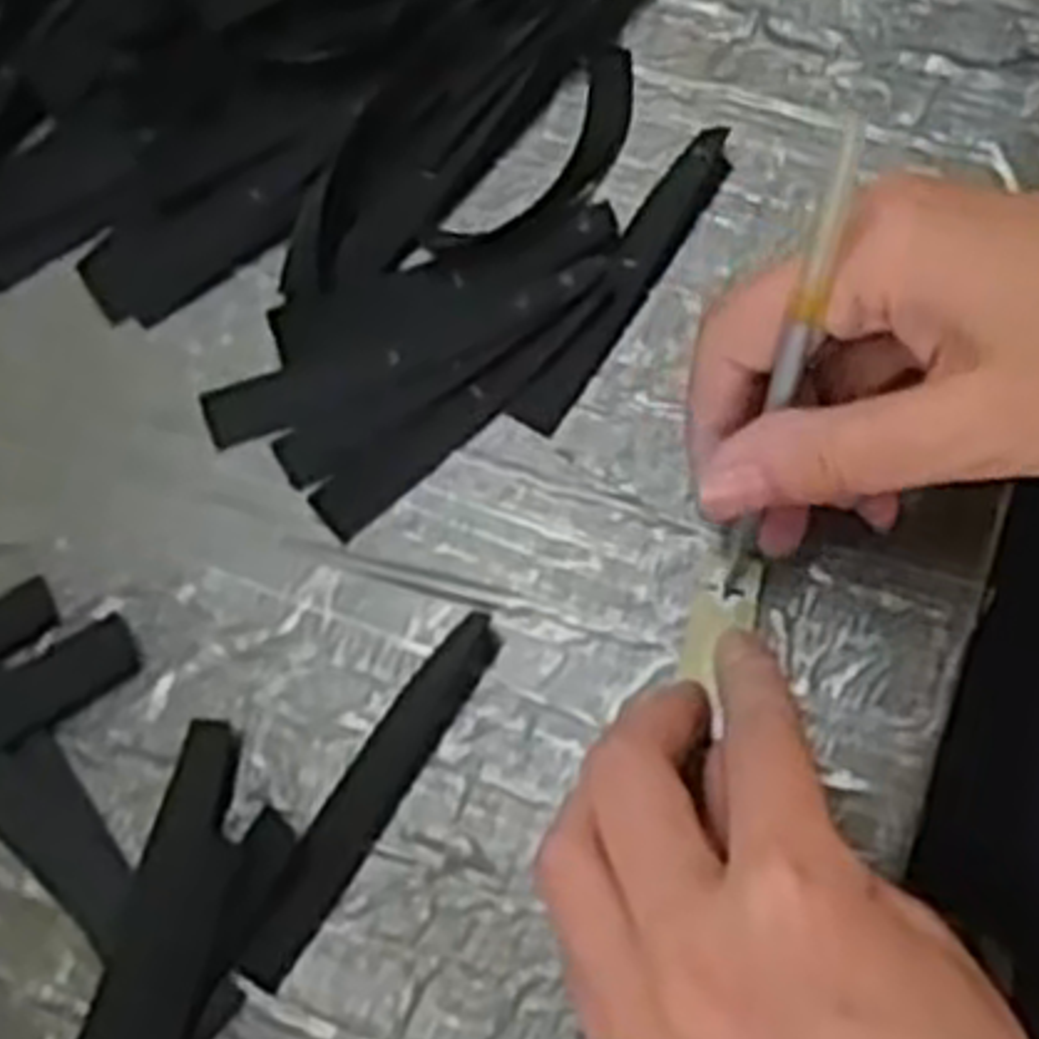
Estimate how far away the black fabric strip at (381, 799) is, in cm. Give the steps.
Edges: (483, 613), (247, 986)
Real span ≈ 10.0 cm
Span in the image = sqrt((483 - 247)^2 + (986 - 613)^2) = 441 px
Focal length ≈ 1680 px
Distance = focal length * real span / span in the image = 1680 * 10.0 / 441 = 38.1 cm
